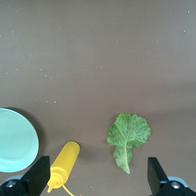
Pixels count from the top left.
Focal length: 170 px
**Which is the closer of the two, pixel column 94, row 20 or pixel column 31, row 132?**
pixel column 94, row 20

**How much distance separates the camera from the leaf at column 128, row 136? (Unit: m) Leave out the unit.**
0.459

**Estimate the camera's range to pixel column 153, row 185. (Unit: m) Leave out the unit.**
0.122

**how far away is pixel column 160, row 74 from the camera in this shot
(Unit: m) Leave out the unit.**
0.434

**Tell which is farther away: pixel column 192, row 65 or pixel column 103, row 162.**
pixel column 103, row 162

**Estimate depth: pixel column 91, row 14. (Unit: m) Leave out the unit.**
0.424

